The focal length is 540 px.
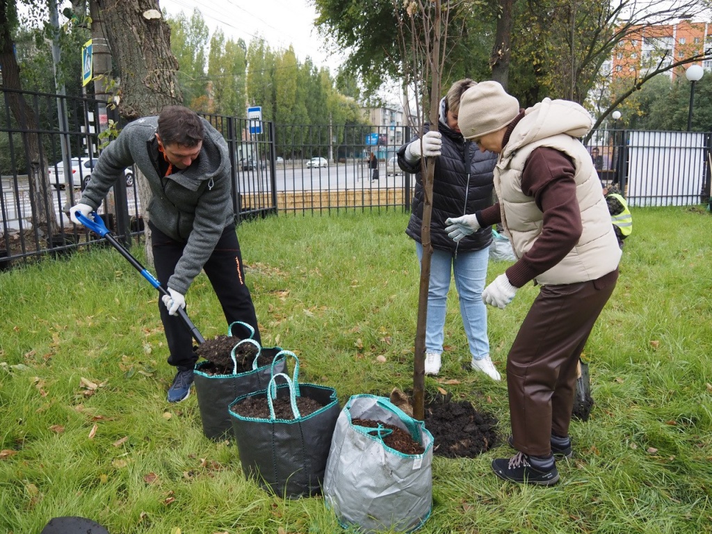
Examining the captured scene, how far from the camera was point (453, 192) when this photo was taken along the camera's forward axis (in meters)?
3.27

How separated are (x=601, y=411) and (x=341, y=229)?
5744mm

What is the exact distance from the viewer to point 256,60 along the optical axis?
170ft

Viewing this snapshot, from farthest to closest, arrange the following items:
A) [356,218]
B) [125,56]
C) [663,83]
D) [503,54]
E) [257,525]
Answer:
[663,83] > [356,218] > [503,54] > [125,56] > [257,525]

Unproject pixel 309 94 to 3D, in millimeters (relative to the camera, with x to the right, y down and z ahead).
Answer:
(-4852, -17792, 55938)

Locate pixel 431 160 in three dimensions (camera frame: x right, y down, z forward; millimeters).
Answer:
(347, -491, 2490)

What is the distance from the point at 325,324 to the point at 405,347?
2.47 ft

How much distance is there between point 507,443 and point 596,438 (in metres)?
0.45

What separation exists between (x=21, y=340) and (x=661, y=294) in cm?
543

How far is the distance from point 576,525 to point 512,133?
1609 millimetres

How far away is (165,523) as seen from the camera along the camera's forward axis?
87.4 inches

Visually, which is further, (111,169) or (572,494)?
(111,169)

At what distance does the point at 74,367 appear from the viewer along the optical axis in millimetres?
3609

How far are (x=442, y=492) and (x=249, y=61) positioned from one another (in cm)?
5416

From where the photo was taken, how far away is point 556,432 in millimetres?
2621

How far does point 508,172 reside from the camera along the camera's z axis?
7.29ft

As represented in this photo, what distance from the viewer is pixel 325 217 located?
9.69m

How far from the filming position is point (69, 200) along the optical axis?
718 cm

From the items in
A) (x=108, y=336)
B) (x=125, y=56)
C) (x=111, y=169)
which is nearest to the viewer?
(x=111, y=169)

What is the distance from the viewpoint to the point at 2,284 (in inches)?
196

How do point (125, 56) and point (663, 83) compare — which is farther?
point (663, 83)

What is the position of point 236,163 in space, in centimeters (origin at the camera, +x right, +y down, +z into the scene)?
(-194, -168, 876)

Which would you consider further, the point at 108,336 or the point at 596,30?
the point at 596,30
